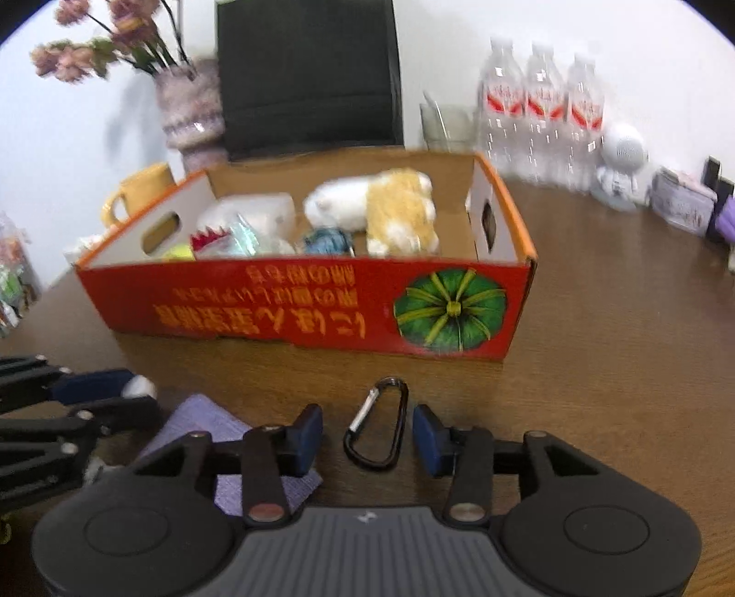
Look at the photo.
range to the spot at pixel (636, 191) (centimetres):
39.2
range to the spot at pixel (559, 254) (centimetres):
29.1
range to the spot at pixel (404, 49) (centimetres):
38.9
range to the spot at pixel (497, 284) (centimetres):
15.6
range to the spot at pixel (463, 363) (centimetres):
20.0
